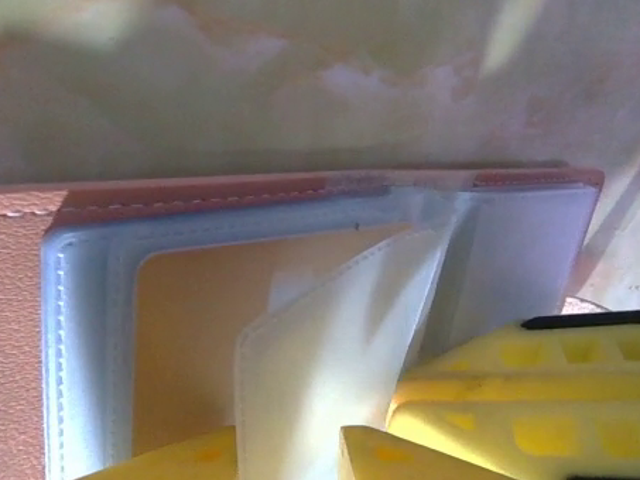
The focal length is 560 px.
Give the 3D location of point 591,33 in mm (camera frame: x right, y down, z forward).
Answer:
(67, -51, 140)

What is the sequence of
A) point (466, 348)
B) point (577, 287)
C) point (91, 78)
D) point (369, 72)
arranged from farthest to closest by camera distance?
point (577, 287) > point (466, 348) > point (369, 72) > point (91, 78)

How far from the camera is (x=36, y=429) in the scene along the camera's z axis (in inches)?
2.92

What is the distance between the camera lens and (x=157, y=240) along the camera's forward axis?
0.07 m

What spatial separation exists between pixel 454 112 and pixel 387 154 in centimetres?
2.0

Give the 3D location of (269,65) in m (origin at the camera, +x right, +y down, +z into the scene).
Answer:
(-0.008, -0.027, 0.085)

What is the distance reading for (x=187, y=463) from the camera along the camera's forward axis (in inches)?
2.94

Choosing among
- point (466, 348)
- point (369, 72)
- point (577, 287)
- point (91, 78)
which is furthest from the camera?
point (577, 287)

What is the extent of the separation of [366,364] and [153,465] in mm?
46

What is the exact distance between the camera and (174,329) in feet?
0.26

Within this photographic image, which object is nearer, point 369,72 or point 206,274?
point 206,274

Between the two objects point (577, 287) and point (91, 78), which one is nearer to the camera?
point (91, 78)

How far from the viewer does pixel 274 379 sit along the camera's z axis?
0.300 ft

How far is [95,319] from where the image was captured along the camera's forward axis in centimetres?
7.1

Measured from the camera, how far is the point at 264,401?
0.300ft

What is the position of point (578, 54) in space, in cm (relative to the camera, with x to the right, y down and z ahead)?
(6.3, -4.6, 13.9)

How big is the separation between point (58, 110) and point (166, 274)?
0.03 meters

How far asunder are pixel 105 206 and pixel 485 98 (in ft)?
0.28

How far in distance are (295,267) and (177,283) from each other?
0.02m

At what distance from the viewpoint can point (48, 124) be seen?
0.07 meters

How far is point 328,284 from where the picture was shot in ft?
0.31

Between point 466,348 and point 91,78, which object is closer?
point 91,78
